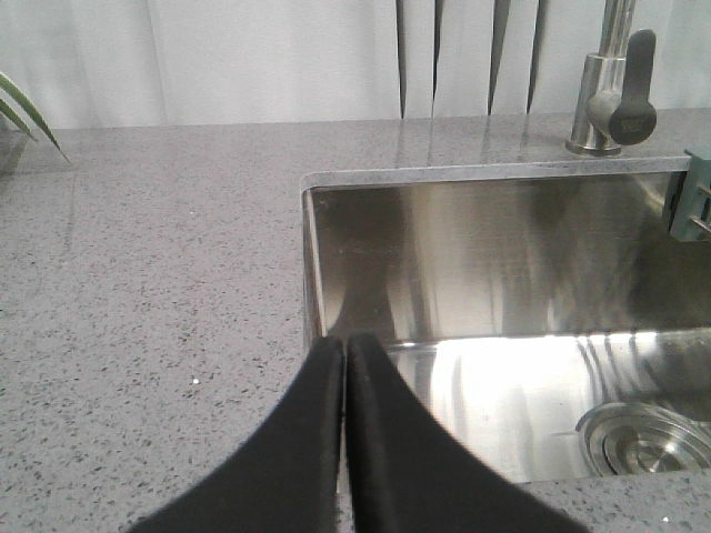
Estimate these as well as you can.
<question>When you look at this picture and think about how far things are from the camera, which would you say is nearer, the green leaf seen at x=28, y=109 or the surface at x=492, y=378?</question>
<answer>the green leaf seen at x=28, y=109</answer>
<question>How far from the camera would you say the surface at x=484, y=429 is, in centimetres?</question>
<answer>approximately 50.0 cm</answer>
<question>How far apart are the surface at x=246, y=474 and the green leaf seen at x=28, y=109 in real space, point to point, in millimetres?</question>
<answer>approximately 484 mm</answer>
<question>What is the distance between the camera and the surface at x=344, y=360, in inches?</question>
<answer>approximately 4.3 in</answer>
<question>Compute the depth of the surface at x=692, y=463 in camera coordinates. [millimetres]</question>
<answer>approximately 467 mm</answer>
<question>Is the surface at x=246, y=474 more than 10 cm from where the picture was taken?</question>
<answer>no</answer>
